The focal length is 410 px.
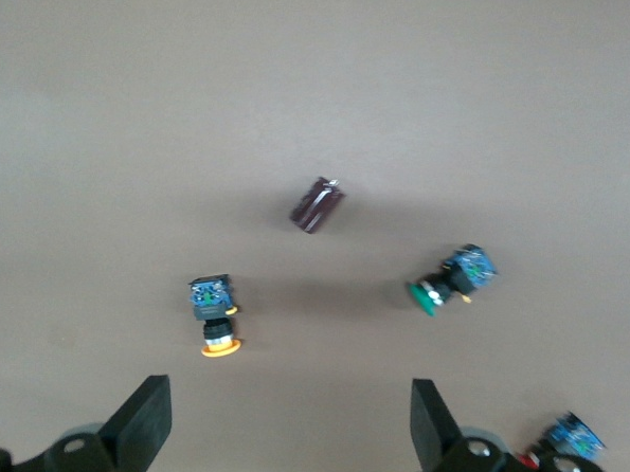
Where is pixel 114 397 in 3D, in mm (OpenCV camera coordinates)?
(-225, 182, 461)

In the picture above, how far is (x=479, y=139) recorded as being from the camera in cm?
39.1

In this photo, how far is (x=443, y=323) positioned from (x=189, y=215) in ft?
0.94

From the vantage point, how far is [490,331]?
0.42 m

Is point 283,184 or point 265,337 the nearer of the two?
point 283,184

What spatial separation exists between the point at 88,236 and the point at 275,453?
1.030 feet

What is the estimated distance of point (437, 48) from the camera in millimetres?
381

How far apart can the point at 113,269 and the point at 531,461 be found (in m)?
0.49

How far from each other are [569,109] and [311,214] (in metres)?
0.26

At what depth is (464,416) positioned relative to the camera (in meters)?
0.44

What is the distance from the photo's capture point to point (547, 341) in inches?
16.51

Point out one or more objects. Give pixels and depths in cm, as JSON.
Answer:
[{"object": "button", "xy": [215, 316], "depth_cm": 40.6}]

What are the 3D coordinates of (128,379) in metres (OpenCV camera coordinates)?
(-0.208, 0.160, 0.456)

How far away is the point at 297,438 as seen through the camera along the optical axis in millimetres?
455

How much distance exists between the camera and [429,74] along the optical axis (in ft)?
1.26

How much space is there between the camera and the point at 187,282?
433 millimetres

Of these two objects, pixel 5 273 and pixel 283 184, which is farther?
pixel 5 273
